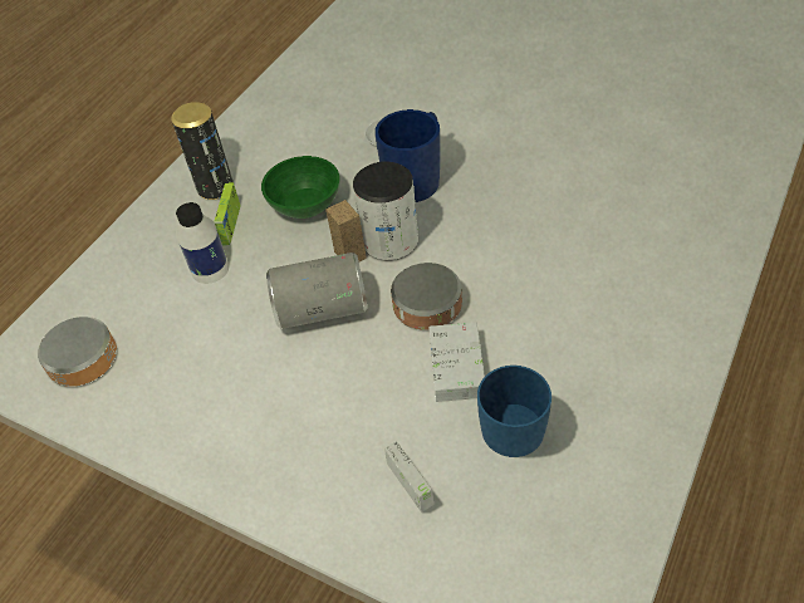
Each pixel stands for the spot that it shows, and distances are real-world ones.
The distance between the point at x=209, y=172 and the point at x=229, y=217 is 0.076 m.
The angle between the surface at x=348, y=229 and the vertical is 1°.
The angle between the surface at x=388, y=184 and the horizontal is 0°.
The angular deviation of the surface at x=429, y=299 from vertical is 90°.
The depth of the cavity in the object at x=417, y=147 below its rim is 0.090 m.
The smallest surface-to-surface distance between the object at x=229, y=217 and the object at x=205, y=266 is 0.019 m.
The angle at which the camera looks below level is 49°.
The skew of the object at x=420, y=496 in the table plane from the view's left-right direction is 58°.
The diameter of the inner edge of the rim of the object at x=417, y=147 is 0.077 m.
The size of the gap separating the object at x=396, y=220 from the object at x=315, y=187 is 0.053 m.
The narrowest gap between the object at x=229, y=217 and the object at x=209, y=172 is 0.022 m.
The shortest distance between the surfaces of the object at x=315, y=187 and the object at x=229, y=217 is 0.040 m.
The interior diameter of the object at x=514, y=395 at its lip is 0.071 m.
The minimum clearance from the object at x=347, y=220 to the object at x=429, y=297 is 0.072 m.
